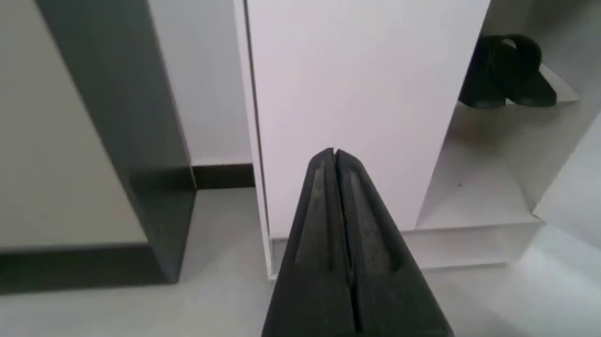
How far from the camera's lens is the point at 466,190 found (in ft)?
2.297

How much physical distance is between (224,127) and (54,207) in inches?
14.17

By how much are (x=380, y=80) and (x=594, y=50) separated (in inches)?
13.86

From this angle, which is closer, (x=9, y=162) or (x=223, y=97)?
(x=9, y=162)

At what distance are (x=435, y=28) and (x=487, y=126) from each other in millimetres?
504

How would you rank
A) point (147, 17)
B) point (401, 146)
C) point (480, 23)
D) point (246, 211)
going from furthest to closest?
point (246, 211), point (147, 17), point (401, 146), point (480, 23)

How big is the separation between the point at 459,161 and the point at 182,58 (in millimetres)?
588

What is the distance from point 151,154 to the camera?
0.611 m

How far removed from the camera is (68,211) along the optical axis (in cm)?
54.5

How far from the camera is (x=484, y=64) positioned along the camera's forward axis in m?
0.588

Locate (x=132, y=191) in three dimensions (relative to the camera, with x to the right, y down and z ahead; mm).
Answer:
(-245, 34, 529)

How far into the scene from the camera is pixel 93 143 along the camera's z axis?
0.461 metres

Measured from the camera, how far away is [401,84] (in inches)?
17.02

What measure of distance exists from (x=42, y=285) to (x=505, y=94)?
875 mm

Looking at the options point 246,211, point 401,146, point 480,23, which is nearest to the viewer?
point 480,23

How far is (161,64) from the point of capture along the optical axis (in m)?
0.680

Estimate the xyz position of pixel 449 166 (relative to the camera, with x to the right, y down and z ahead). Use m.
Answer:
(0.305, -0.004, 0.742)

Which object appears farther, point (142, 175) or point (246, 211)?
point (246, 211)

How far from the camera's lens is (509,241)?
70.3 cm

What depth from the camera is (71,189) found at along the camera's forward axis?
51.5cm

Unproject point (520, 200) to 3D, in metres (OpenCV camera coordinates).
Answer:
(0.416, 0.061, 0.681)

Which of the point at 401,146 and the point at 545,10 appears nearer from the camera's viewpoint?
the point at 401,146
